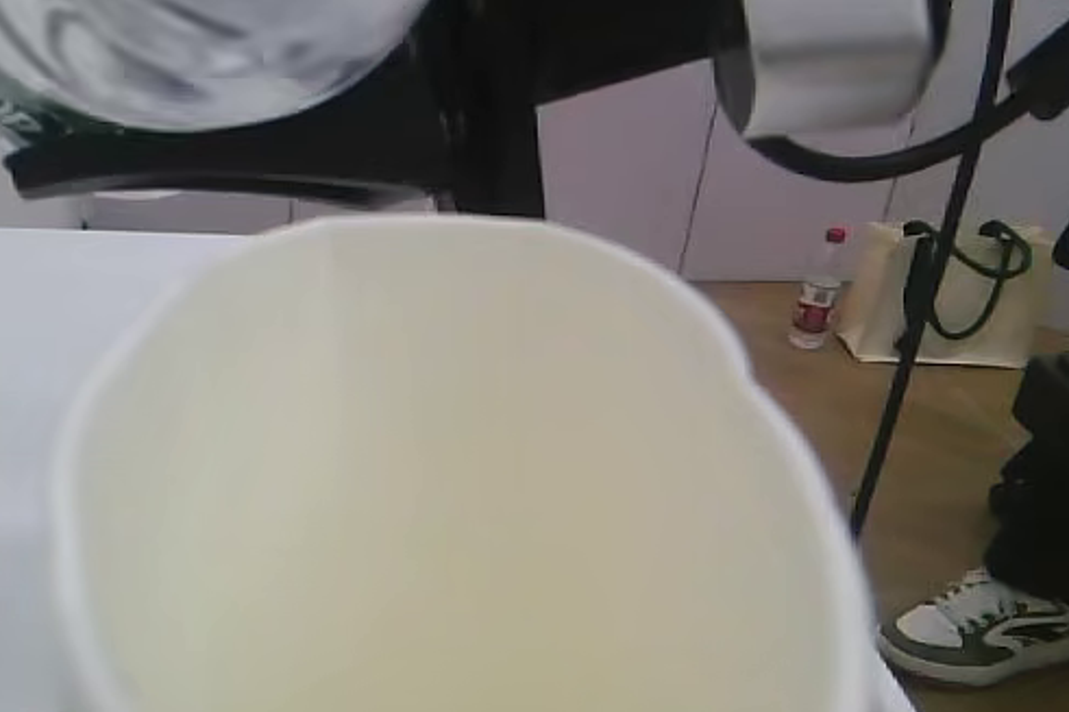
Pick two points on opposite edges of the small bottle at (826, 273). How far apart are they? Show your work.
Physical size ~ 21.5 cm
Opposite edges: (804, 346), (840, 228)
Apparent size = sqrt((840 - 804)**2 + (346 - 228)**2) = 123 px
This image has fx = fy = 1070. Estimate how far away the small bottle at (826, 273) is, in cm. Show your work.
Depth = focal length * physical size / apparent size = 1070 * 21.5 / 123 = 187.0 cm
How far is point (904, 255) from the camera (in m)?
1.787
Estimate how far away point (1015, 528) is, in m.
1.205
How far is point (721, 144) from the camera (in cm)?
193.4
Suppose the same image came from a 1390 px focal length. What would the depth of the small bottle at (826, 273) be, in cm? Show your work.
Depth = focal length * physical size / apparent size = 1390 * 21.5 / 123 = 243.0 cm
